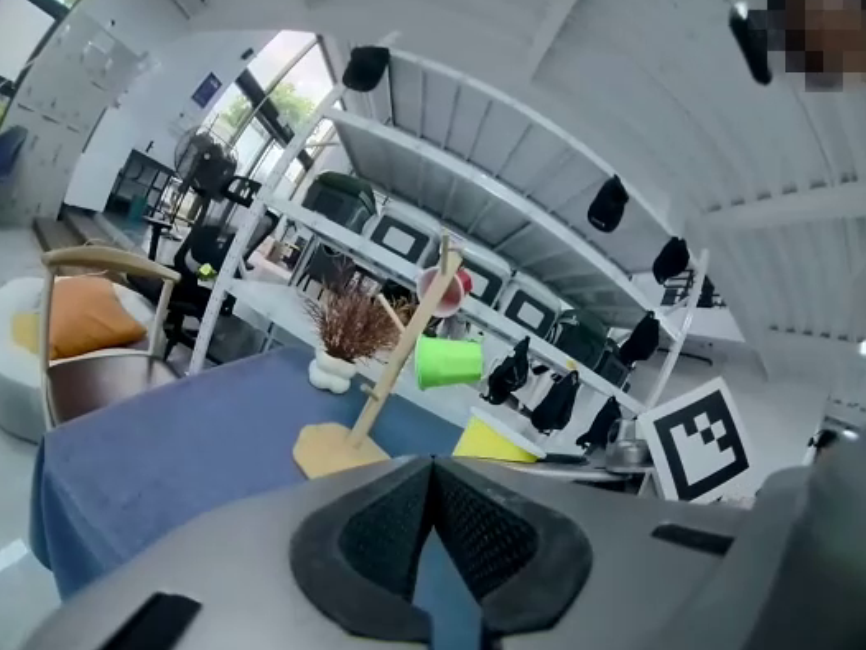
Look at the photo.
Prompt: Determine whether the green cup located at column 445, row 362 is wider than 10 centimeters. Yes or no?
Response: No

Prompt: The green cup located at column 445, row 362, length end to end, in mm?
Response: The actual length of the green cup located at column 445, row 362 is close to 78 millimeters.

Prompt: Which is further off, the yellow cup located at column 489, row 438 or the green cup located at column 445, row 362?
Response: Of the pair the yellow cup located at column 489, row 438 and the green cup located at column 445, row 362, the one farther out is the green cup.

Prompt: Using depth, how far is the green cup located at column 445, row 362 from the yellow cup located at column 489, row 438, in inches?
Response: The distance from the green cup located at column 445, row 362 to the yellow cup located at column 489, row 438 is 5.1 inches.

